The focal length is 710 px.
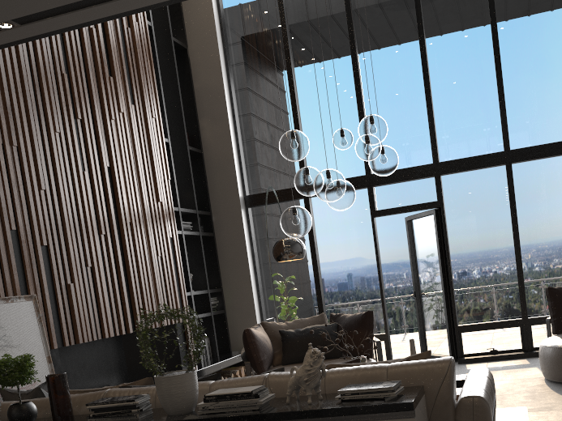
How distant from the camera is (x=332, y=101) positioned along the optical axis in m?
9.56

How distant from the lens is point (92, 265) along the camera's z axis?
6.48 metres

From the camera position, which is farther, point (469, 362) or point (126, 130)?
point (469, 362)

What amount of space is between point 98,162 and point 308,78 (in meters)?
3.64

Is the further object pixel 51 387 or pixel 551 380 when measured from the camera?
pixel 551 380

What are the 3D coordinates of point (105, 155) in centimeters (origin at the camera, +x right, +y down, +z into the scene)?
(-168, -51, 707)

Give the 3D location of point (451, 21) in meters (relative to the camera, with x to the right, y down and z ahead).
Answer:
(2.08, -2.26, 9.15)

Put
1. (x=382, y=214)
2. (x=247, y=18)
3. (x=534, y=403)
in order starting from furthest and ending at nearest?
(x=247, y=18) → (x=382, y=214) → (x=534, y=403)

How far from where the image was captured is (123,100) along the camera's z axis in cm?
760

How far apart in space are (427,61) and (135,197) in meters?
4.08

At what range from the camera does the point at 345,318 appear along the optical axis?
7.63 meters

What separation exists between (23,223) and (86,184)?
101 centimetres

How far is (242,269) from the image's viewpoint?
952 centimetres

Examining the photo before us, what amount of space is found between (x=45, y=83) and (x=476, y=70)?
516cm

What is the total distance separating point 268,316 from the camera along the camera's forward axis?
9.66m

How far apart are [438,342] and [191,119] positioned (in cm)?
440

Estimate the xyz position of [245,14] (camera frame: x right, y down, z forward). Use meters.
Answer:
(-0.46, -2.52, 10.00)

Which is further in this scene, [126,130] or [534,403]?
[126,130]

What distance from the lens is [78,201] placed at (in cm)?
646

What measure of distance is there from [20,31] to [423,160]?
6.26m

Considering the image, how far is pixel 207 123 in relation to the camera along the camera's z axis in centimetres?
979

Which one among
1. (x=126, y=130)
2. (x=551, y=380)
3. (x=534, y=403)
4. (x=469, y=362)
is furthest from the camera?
(x=469, y=362)

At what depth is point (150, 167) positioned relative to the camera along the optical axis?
7896 mm
